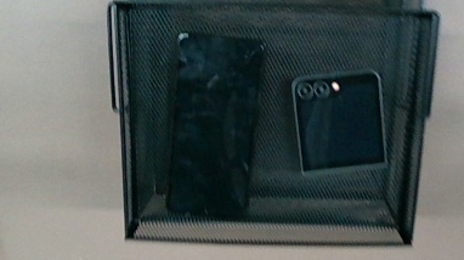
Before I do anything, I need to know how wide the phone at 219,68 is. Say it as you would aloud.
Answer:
Seven centimetres
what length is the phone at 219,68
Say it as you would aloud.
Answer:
Fifteen centimetres
